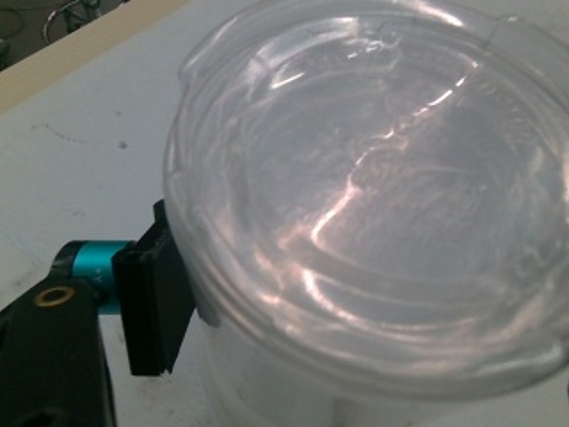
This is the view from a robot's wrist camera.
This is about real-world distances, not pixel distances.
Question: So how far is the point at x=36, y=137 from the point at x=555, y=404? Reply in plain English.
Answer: They're about 35.9 cm apart.

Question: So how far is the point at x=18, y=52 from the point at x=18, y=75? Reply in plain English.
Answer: They're about 120.5 cm apart.

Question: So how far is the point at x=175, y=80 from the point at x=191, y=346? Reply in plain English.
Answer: They're about 21.0 cm apart.

